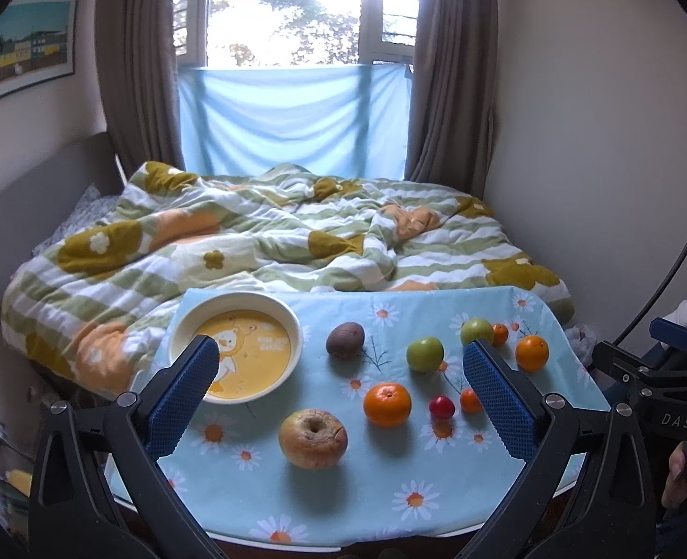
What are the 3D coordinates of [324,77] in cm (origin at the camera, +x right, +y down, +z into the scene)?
(-9.8, -103.2, 122.8)

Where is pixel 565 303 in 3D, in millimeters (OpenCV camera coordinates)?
(587, 76, 605)

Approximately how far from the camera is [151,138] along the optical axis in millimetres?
1131

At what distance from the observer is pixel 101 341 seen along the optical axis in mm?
562

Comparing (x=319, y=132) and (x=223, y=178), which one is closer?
(x=223, y=178)

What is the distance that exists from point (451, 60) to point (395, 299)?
4.095 feet

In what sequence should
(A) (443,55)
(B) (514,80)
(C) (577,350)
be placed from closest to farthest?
(C) (577,350) < (B) (514,80) < (A) (443,55)

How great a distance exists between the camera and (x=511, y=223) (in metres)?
1.160

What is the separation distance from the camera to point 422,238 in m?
0.990

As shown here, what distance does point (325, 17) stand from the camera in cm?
103.1

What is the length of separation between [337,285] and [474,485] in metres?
0.513

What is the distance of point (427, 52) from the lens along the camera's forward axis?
1.011 metres

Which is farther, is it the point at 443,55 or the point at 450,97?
the point at 450,97

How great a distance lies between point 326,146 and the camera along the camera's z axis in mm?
1469

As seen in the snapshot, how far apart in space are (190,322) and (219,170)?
1.374 metres

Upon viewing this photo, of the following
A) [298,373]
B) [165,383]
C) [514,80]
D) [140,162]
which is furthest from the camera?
[140,162]

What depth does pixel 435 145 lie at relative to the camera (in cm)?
132.4

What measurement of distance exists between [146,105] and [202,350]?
5.174 ft

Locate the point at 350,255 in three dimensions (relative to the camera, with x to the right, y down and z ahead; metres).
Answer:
(0.018, -0.067, 0.790)

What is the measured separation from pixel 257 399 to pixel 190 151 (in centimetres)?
153.9

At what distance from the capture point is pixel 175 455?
26.3cm

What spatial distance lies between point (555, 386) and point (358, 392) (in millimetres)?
311

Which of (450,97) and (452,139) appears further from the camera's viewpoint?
(452,139)
